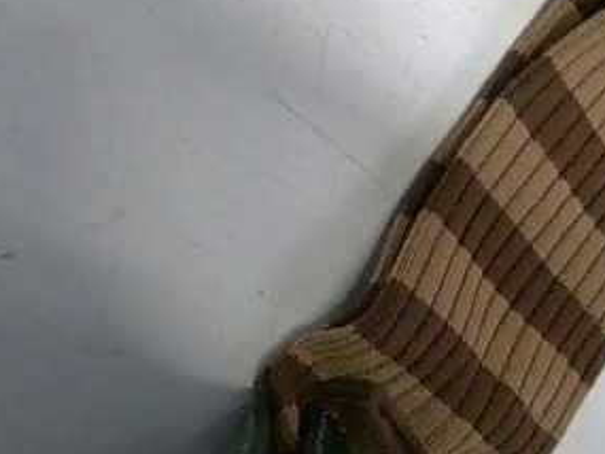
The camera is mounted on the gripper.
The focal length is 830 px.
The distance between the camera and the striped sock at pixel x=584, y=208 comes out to seventeen centimetres.
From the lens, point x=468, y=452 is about eighteen centimetres away.
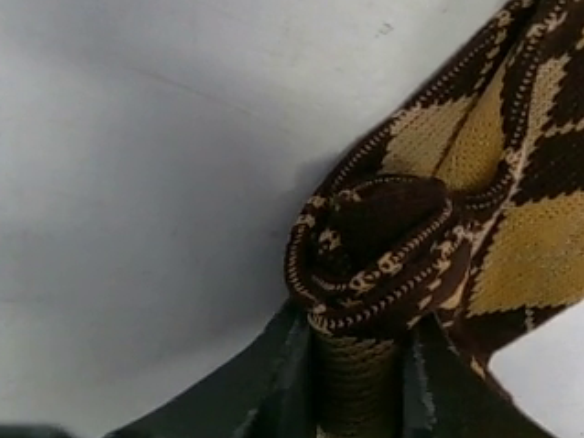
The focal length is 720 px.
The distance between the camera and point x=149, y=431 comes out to eight centimetres.
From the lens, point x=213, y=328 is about sixteen centimetres away.
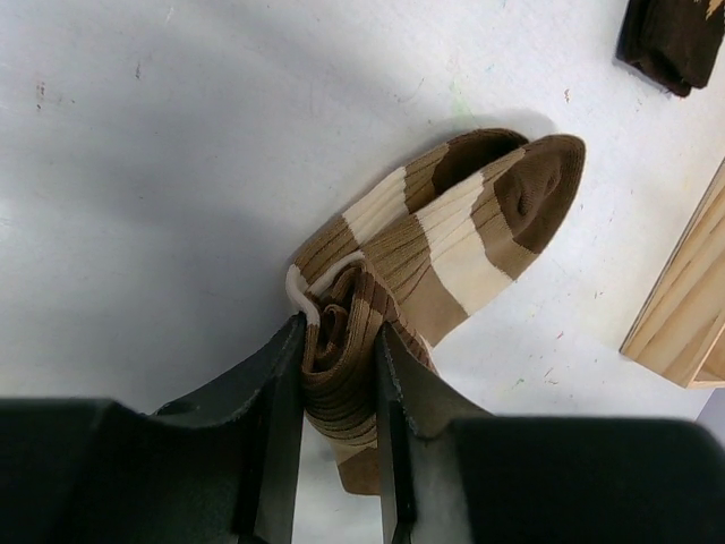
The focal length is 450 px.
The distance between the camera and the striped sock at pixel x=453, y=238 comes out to seventeen centimetres.
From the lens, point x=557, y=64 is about eighteen centimetres away.
